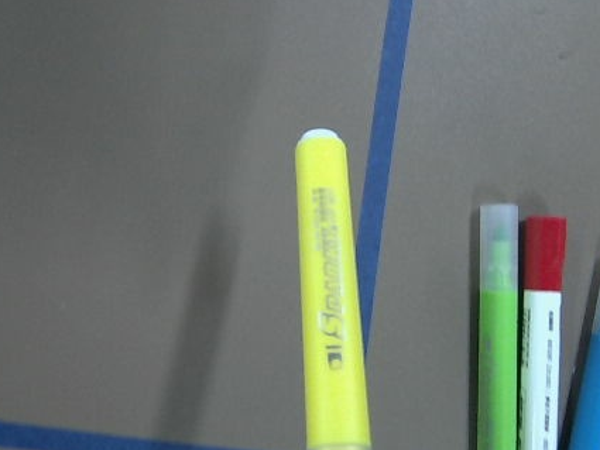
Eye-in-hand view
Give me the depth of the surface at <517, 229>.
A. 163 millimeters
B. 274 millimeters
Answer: B
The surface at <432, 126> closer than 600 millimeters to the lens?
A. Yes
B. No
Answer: A
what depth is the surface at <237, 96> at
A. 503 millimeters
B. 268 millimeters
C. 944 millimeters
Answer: B
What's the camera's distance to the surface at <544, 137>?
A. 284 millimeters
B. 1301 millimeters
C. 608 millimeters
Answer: A
